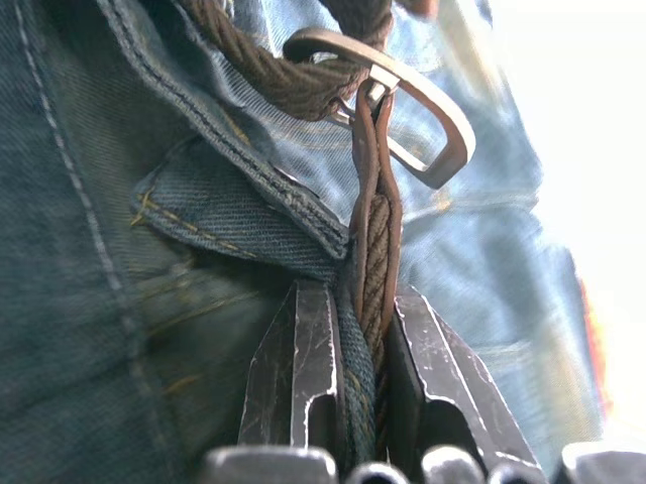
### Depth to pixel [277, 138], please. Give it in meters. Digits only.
0.115

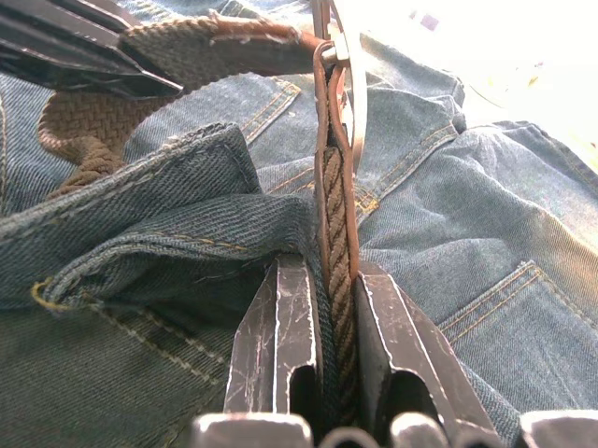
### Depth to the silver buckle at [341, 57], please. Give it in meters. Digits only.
0.087

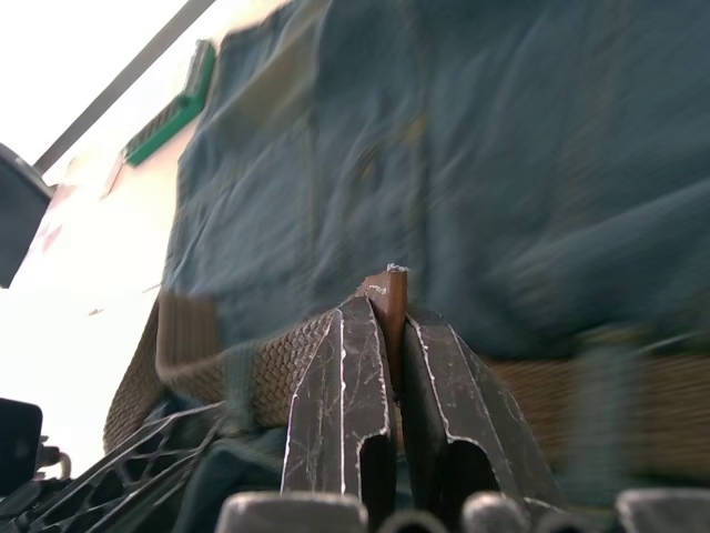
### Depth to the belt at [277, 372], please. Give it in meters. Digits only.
0.153

